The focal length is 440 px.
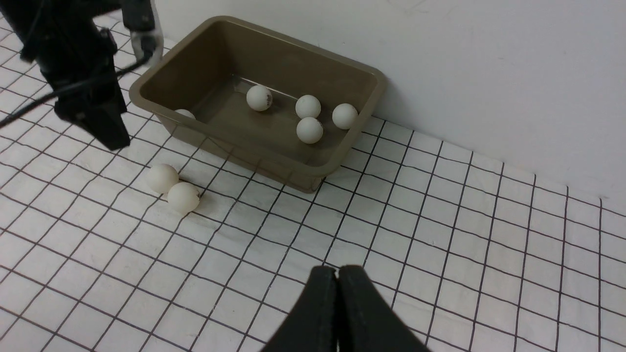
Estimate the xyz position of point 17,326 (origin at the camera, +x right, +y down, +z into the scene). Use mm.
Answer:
(-339, 159, 492)

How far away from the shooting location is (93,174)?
62.9cm

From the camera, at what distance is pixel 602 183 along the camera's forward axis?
25.16 inches

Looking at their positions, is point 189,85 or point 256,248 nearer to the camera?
point 256,248

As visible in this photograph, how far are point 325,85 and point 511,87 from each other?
0.898 ft

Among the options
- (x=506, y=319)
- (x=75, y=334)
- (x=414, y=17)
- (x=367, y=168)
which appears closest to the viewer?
(x=75, y=334)

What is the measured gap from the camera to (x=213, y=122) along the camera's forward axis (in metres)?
0.703

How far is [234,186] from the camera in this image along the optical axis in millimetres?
631

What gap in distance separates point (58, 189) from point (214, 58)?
1.008 ft

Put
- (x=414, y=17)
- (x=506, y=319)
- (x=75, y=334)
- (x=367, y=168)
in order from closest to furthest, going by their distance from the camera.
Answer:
(x=75, y=334)
(x=506, y=319)
(x=414, y=17)
(x=367, y=168)

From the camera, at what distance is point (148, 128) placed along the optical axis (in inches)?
27.25

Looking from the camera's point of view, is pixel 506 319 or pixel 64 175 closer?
pixel 506 319

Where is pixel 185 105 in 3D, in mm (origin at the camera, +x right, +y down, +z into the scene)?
(-215, -123, 695)

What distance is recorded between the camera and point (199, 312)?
0.514 m

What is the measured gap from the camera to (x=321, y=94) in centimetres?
72.1

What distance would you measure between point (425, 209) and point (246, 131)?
0.297 meters

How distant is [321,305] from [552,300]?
1.819 feet

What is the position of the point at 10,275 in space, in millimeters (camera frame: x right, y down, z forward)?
(-373, 109, 530)

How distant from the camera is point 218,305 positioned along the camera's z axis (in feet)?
1.710

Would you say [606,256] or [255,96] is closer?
[606,256]

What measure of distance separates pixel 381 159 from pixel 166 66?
344mm

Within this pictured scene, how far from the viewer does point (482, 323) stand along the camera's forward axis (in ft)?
1.731

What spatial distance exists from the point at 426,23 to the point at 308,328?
568 millimetres
